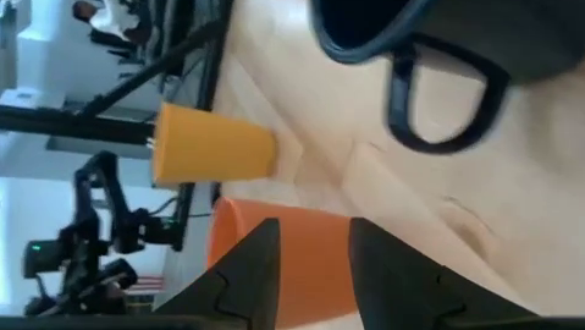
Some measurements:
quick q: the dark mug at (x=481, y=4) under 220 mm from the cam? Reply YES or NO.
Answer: YES
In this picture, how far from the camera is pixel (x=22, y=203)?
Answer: 4436 mm
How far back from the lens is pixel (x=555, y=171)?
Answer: 165 mm
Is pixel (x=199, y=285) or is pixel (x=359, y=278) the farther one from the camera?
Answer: Pixel (x=359, y=278)
